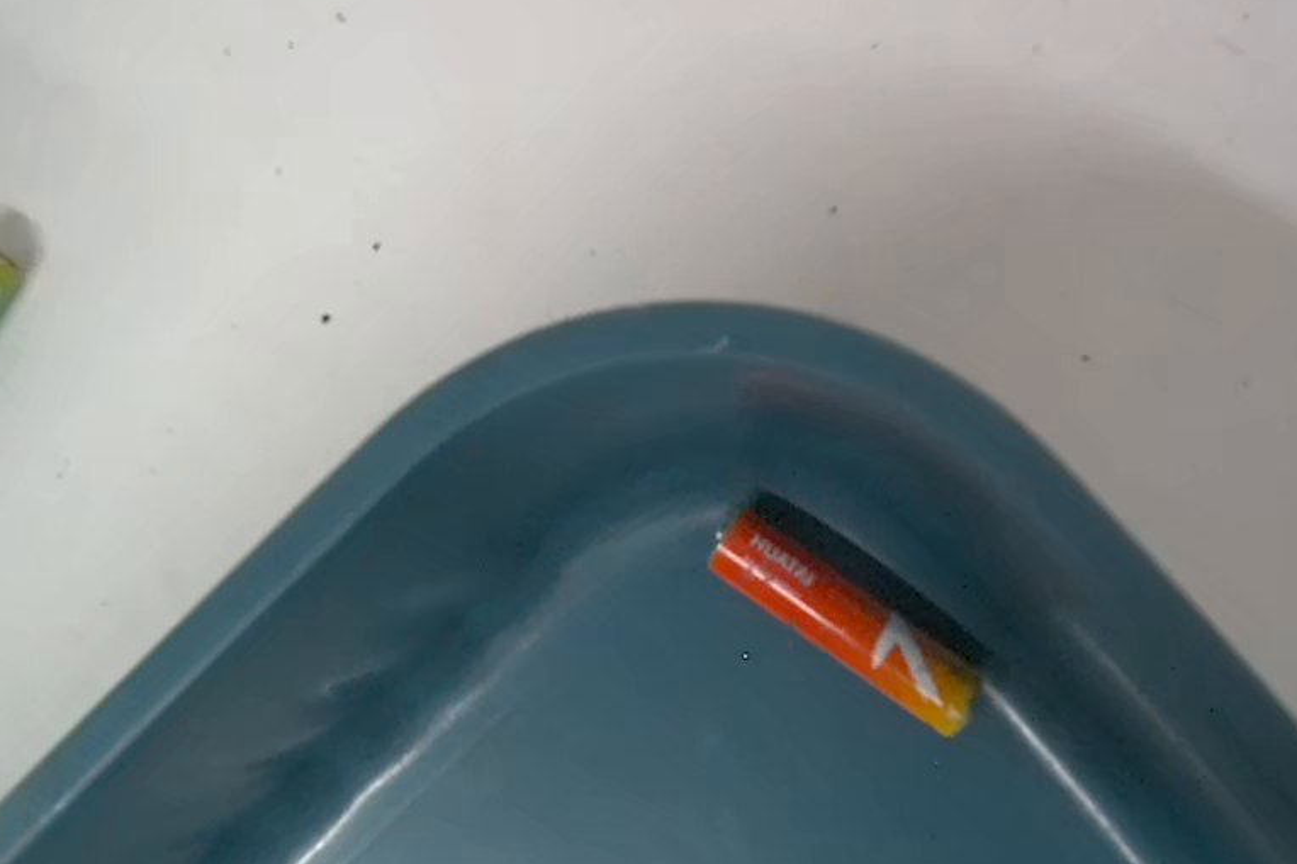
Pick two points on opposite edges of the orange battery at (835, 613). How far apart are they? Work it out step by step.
Physical size ≈ 4.3 cm
Edges: (723, 533), (971, 710)
Apparent size = √((971 − 723)² + (710 − 533)²) = 305 px
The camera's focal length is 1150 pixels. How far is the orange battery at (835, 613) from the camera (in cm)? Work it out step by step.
Depth = focal length × physical size / apparent size = 1150 × 4.3 / 305 = 16.2 cm
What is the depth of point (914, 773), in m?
0.172
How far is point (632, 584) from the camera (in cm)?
17.5
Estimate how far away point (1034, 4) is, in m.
0.170
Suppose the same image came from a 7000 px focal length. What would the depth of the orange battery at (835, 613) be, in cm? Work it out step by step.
Depth = focal length × physical size / apparent size = 7000 × 4.3 / 305 = 98.7 cm
